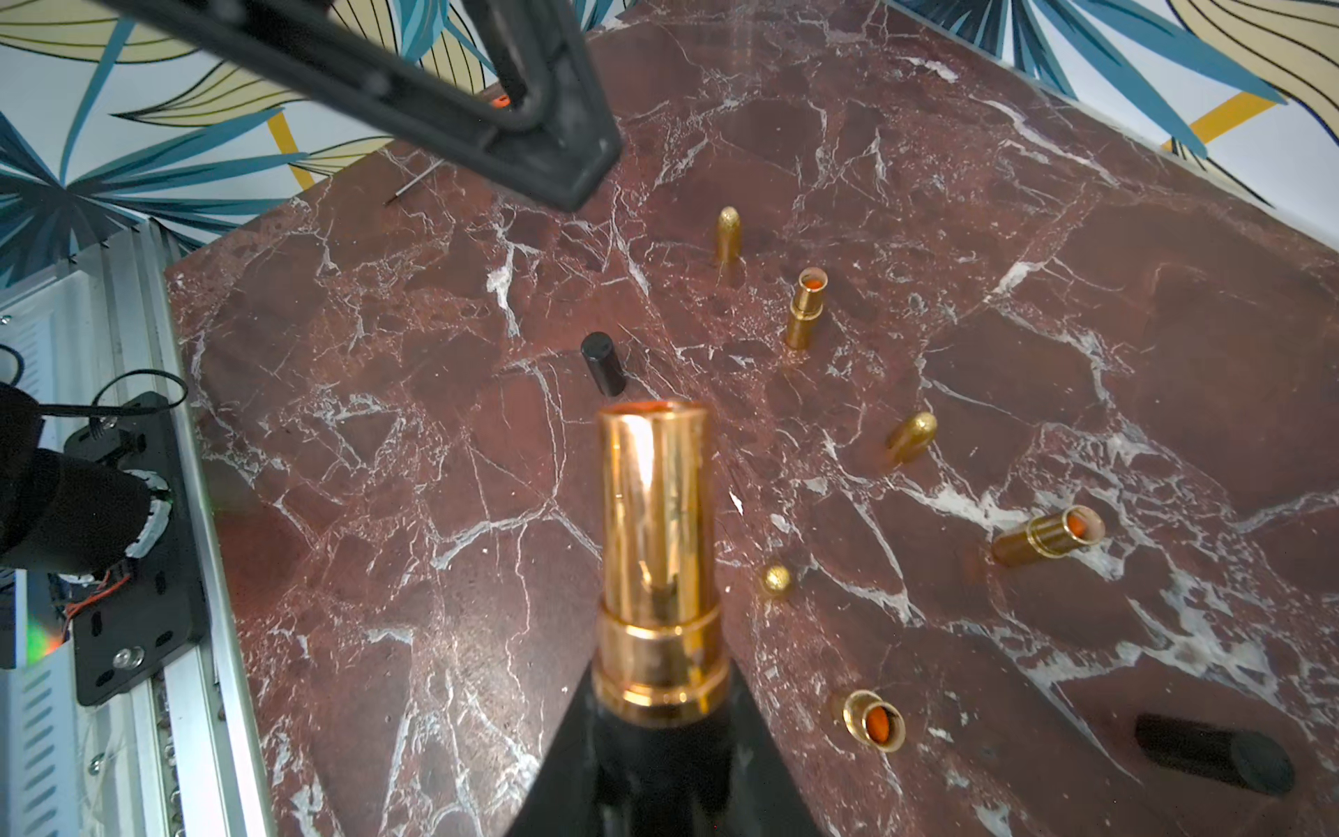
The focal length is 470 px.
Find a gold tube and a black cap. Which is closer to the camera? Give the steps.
Gold tube: pixel (1048, 536), depth ≈ 22.1 cm
Black cap: pixel (597, 347), depth ≈ 29.0 cm
Compare the depths: 22.1 < 29.0
Answer: gold tube
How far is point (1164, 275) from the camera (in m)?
0.314
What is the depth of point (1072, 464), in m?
0.274
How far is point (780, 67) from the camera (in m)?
0.445
